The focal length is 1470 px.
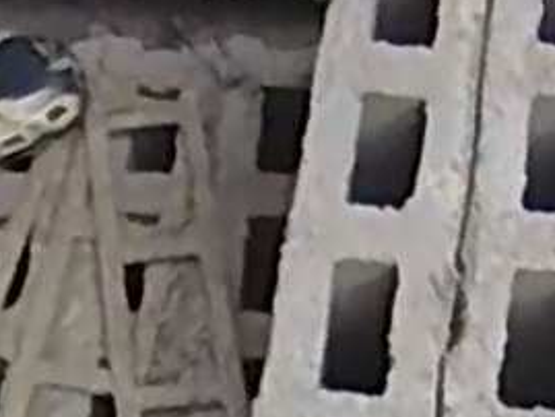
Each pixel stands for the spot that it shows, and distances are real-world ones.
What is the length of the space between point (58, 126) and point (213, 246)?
16.1 centimetres

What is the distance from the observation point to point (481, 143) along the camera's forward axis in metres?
0.86

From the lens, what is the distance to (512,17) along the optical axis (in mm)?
910

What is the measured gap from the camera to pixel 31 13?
1576mm

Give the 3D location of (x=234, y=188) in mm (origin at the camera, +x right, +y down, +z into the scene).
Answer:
(-32, -15, 1106)

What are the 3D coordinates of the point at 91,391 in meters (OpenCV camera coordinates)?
(-0.127, 0.126, 1.021)

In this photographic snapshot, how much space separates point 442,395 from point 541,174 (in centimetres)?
15.7

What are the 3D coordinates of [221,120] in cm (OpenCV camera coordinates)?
(-4.3, -6.8, 114.1)

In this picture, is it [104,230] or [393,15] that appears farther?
[104,230]

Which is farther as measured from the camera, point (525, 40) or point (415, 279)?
point (525, 40)

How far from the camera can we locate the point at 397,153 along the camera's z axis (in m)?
0.88

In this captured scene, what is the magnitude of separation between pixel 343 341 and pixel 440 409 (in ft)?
0.23

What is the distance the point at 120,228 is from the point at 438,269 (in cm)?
34.0

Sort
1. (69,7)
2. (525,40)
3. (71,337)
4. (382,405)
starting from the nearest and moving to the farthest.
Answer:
(382,405)
(525,40)
(71,337)
(69,7)

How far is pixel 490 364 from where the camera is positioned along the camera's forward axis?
785mm

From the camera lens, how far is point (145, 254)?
107.5cm

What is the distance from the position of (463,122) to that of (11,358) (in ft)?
1.24

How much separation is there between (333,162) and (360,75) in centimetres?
7.0

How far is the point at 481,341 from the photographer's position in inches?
31.23

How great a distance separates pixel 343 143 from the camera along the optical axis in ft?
2.85

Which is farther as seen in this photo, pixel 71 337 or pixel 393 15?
pixel 71 337

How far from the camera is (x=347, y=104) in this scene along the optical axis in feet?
2.88

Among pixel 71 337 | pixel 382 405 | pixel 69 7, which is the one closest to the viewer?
pixel 382 405
